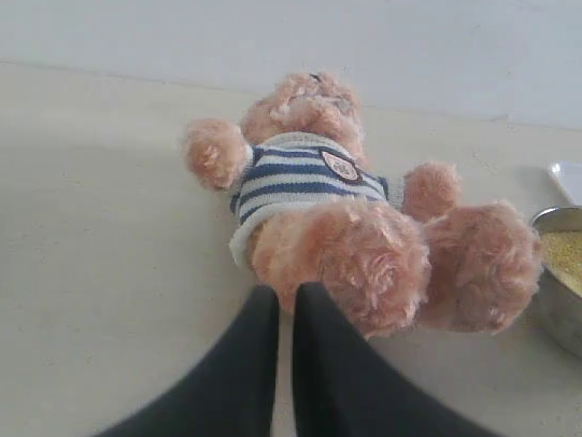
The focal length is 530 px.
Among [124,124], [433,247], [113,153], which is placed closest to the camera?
[433,247]

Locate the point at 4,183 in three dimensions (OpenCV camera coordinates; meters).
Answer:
(-0.235, -0.029, 0.436)

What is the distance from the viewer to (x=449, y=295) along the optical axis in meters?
0.26

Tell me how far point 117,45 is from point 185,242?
33.6 cm

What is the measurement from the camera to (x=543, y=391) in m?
0.35

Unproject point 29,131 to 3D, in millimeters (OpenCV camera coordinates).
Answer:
(-251, -83, 509)

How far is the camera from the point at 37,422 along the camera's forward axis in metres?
0.28

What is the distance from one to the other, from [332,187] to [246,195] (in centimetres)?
5.7

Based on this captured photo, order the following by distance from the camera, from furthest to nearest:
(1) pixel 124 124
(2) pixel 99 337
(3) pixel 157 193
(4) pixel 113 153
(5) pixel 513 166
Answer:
1. (5) pixel 513 166
2. (1) pixel 124 124
3. (4) pixel 113 153
4. (3) pixel 157 193
5. (2) pixel 99 337

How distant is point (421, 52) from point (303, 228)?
0.49m

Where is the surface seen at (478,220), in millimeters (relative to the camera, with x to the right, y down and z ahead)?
(91, 1, 260)

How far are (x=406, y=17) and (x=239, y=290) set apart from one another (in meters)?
0.42

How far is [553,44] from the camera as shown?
667mm

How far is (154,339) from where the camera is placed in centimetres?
33.4

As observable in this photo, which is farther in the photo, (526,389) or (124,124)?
(124,124)

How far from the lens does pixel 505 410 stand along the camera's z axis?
1.093 ft

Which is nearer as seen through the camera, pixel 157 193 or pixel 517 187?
pixel 157 193

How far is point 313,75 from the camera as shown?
438 millimetres

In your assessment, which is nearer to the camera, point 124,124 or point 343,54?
point 124,124

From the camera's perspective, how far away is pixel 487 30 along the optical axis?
651 millimetres

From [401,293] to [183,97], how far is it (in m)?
0.47

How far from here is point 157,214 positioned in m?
0.44

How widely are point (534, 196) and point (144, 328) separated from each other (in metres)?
0.43
